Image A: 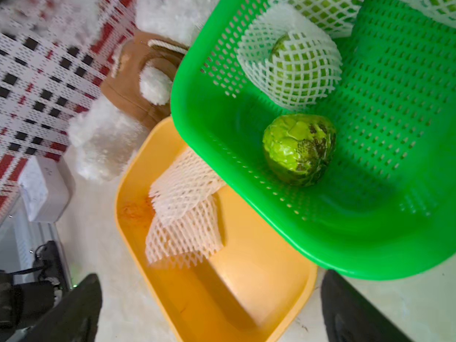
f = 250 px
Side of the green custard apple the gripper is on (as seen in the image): left
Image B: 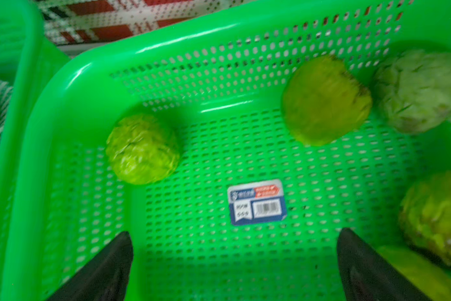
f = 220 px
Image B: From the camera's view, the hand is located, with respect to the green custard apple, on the left.
